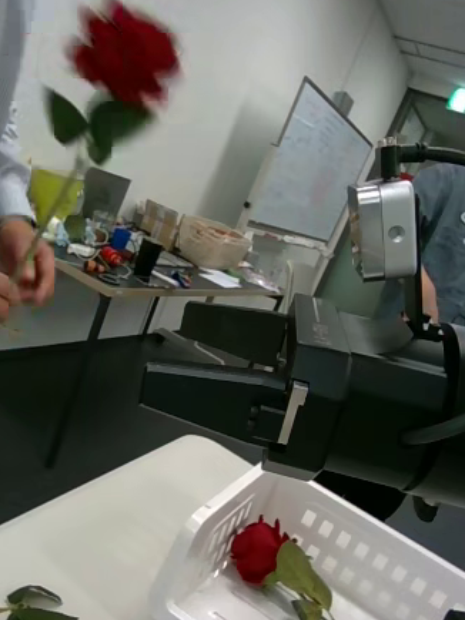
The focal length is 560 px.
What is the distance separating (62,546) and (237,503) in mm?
201

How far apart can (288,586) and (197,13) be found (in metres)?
2.761

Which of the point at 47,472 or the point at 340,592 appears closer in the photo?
the point at 340,592

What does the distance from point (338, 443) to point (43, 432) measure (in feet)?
6.961

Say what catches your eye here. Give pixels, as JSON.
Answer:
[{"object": "red flower", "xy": [124, 52]}]

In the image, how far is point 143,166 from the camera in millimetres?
2888

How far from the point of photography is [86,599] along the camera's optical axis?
0.530 metres

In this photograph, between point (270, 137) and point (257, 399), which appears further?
point (270, 137)

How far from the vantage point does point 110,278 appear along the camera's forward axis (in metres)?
1.986

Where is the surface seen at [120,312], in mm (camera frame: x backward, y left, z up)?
(-3398, 687, -20)

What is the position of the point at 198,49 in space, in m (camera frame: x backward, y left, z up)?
(-2.870, 0.172, 1.296)

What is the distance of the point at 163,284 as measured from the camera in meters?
2.224

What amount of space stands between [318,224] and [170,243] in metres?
2.033

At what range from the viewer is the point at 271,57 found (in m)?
3.415

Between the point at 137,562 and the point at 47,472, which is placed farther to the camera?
the point at 47,472

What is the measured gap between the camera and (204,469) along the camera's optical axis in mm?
875

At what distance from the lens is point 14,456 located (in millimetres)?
1941

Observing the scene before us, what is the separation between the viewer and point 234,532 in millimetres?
662
